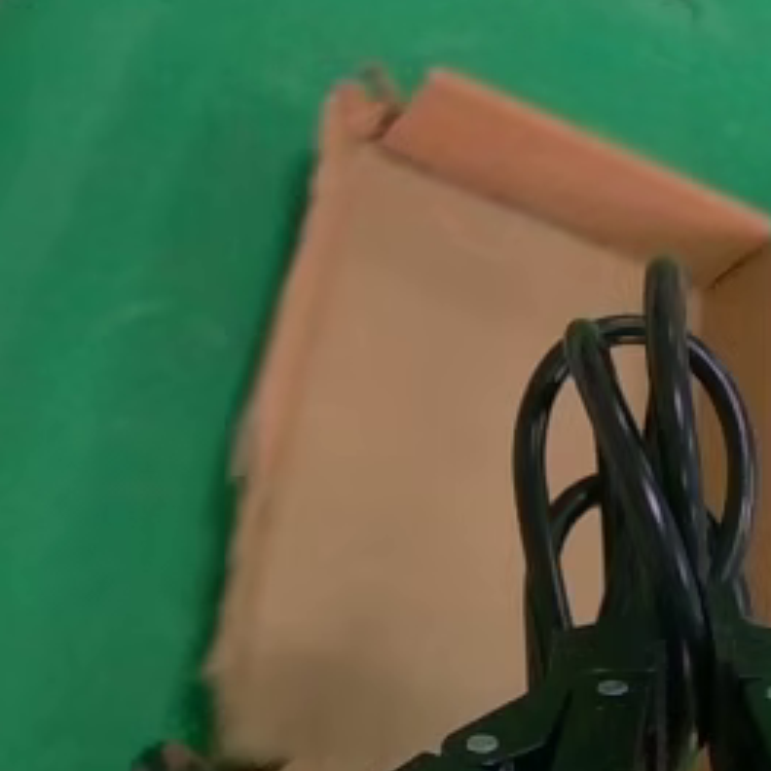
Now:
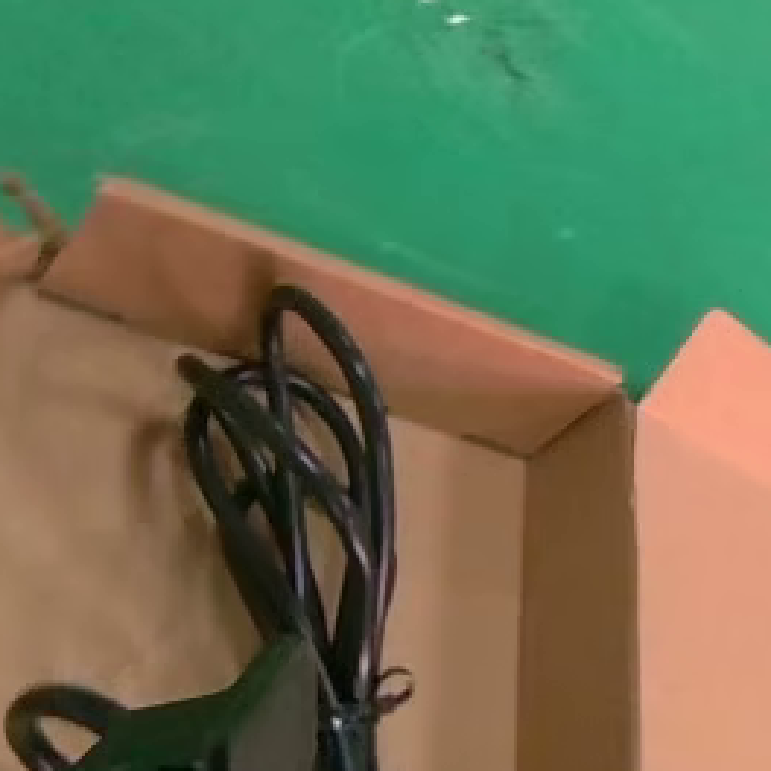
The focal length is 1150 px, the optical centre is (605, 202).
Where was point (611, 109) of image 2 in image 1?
[770, 37]
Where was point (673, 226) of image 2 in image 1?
out of view
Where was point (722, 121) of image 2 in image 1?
out of view
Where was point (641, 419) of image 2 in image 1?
out of view
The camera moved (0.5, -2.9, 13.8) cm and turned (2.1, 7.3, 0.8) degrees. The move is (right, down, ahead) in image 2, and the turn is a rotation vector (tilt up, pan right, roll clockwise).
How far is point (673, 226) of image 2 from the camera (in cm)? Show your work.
In image 1: out of view, so can't triangulate
Depth ≈ 51.4 cm
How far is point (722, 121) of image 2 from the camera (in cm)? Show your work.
In image 1: out of view, so can't triangulate
Depth ≈ 57.6 cm
